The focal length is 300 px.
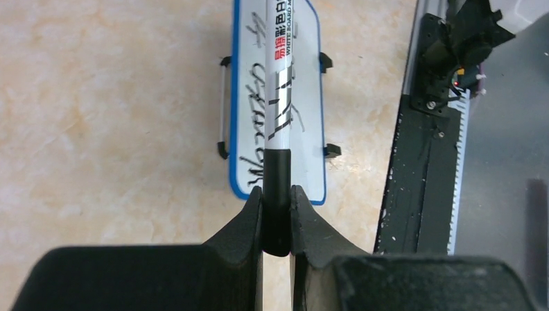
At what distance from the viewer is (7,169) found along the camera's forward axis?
0.369 meters

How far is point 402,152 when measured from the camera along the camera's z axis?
1.584ft

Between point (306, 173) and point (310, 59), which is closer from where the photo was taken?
point (306, 173)

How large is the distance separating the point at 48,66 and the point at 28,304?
1.595 feet

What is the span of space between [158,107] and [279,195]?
36.0 centimetres

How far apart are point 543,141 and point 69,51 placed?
80.3 centimetres

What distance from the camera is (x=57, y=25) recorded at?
41.7 cm

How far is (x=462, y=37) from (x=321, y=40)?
0.207m

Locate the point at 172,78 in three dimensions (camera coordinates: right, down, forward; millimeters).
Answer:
(-148, -112, 436)

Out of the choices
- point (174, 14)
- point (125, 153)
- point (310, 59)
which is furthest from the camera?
point (174, 14)

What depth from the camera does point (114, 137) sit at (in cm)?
40.2

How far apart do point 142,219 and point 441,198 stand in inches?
17.71

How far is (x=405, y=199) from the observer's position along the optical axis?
18.36 inches

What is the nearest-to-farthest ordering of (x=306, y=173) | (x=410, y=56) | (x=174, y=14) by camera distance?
(x=306, y=173) < (x=174, y=14) < (x=410, y=56)

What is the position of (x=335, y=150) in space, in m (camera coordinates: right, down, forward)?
(0.086, -0.006, 0.426)

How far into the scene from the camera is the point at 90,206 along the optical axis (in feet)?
1.245

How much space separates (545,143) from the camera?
0.544m

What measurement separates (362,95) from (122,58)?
372mm

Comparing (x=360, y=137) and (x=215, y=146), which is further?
(x=360, y=137)

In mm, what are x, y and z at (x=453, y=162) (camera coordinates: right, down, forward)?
(301, 12, 496)

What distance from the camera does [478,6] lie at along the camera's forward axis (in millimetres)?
397

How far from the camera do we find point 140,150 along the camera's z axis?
1.331 feet

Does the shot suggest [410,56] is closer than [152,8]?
No
